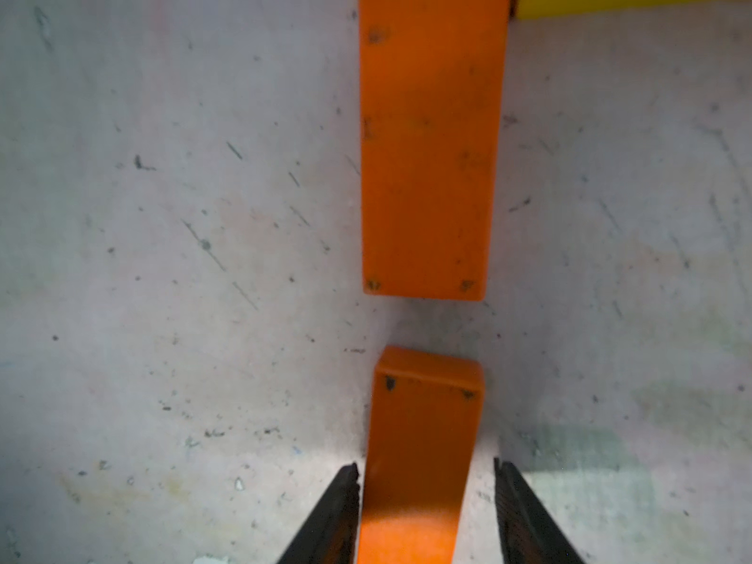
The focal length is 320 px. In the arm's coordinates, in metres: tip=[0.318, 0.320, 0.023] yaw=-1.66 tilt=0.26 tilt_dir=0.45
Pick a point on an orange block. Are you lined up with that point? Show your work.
Orange block: at (398, 487)
Where the gripper would land: (421, 477)
Error right in the picture ≈ -0.004 m
Error up in the picture ≈ 0.008 m (measured parallel to the ground, though from here the point appears below the landing spot)
Picture right, in the arm's axes = (cos(yaw), sin(yaw)) = (cos(-1.66), sin(-1.66)) = (-0.089, -0.996)
Picture up, in the arm's axes = (-sin(yaw), cos(yaw)) = (0.996, -0.089)
Move = error right × picture right + error up × picture up = -0.004 × (-0.089, -0.996) + 0.008 × (0.996, -0.089) = (0.008, 0.003) m
Target = tip + move = (0.318, 0.320) + (0.008, 0.003) = (0.326, 0.323) m
Distance to move = √(0.008² + 0.003²) = 0.009 m
Lined up (within 0.02 m)? 0.009 < 0.02, so yes
